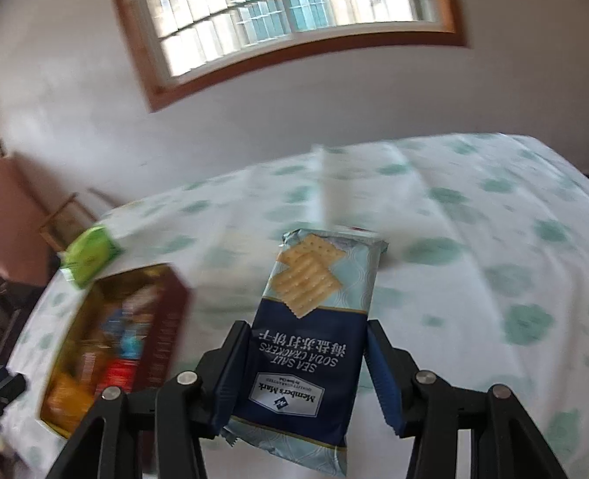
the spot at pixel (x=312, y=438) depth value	8 centimetres
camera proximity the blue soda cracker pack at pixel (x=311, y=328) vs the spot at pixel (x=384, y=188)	The blue soda cracker pack at pixel (x=311, y=328)
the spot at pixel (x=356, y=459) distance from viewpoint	14 centimetres
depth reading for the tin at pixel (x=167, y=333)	25 centimetres
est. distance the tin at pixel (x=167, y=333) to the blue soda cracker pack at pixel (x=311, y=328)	21 centimetres
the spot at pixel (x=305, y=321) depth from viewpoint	11 centimetres
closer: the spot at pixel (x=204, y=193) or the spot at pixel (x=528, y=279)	The spot at pixel (x=528, y=279)
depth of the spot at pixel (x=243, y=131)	119 centimetres
